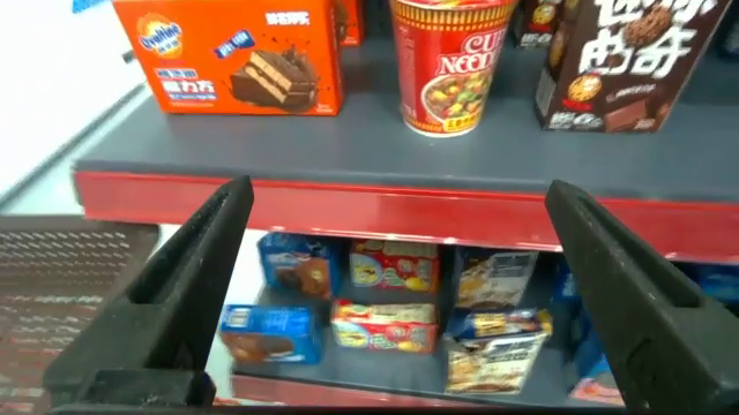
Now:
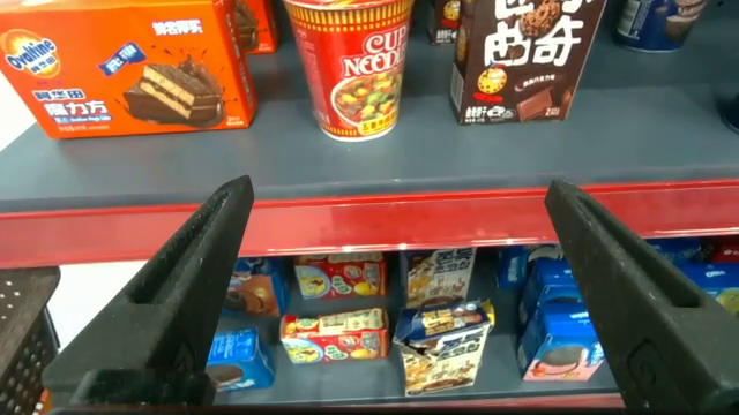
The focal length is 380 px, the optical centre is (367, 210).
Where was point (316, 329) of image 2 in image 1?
[367, 316]
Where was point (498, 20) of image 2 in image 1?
[601, 27]
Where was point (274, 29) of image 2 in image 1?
[361, 24]
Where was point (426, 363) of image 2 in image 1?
[473, 364]
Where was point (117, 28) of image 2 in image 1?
[234, 16]
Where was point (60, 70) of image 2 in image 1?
[181, 52]
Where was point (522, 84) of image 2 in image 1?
[615, 94]
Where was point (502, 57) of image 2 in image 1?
[599, 64]
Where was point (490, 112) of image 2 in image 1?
[577, 119]
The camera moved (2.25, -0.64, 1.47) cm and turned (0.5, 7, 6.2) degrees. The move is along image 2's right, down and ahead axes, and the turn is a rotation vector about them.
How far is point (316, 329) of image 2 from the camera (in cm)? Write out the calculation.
Match in image 1: (367, 316)
Lens distortion: small
Corrected for the turn = (367, 316) rotated by (-0.5, -7, -6.2) degrees = (332, 322)
Disparity in x = 332 − 316 = 16 px
Pixels from centre = 332 − 367 = -35 px
Depth = (focal length × move right − pixels from centre × move ahead) / disparity = (380 × 2.25 − (-35) × 1.47) / 16 = (855 − (-51.45)) / 16 = 906.45 / 16 = 56.7 cm
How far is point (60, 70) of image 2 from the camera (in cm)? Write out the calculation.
Match in image 1: (181, 52)
Lens distortion: small
Corrected for the turn = (181, 52) rotated by (-0.5, -7, -6.2) degrees = (103, 69)
Disparity in x = 103 − 60 = 43 px
Pixels from centre = 103 − 367 = -264 px
Depth = (focal length × move right − pixels from centre × move ahead) / disparity = (380 × 2.25 − (-264) × 1.47) / 43 = (855 − (-388.08)) / 43 = 1243.08 / 43 = 28.9 cm
